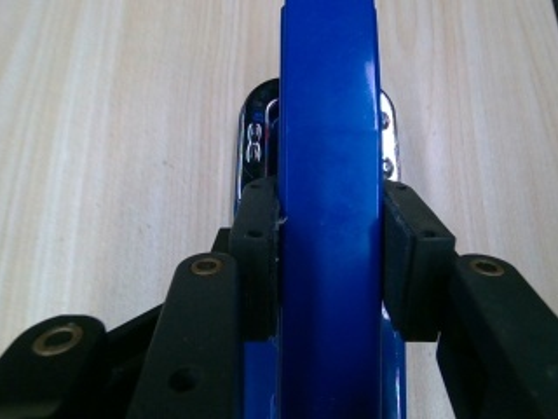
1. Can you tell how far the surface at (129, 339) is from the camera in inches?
About 2.7 inches.
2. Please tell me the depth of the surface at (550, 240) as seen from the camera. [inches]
About 5.2 inches.
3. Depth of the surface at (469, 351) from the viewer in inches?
About 2.6 inches.
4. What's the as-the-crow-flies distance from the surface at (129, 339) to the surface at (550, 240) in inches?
About 5.6 inches.
